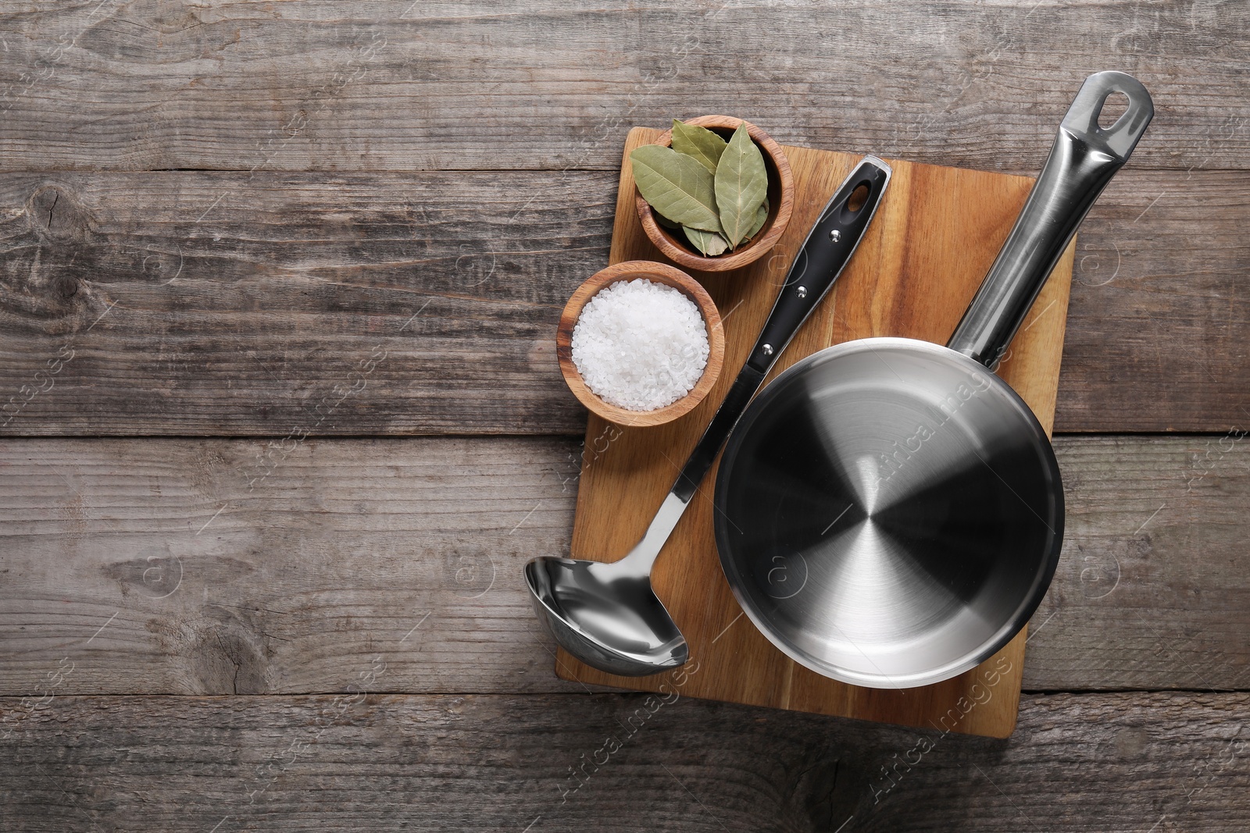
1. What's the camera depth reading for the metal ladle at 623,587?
About 448 mm.
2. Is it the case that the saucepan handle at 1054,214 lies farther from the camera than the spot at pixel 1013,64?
No.
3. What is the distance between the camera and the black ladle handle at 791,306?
About 439 mm.
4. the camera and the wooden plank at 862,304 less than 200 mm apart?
No.
